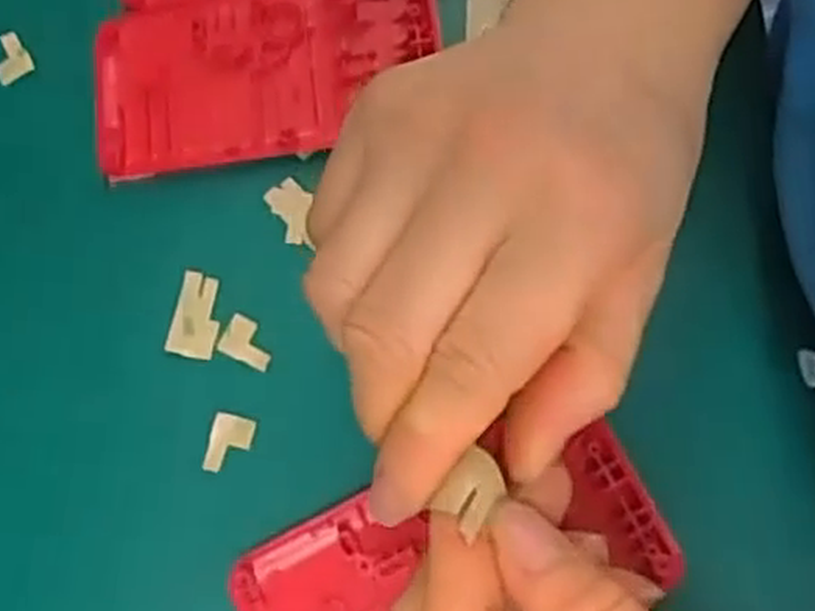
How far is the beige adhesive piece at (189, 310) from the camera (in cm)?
33.8
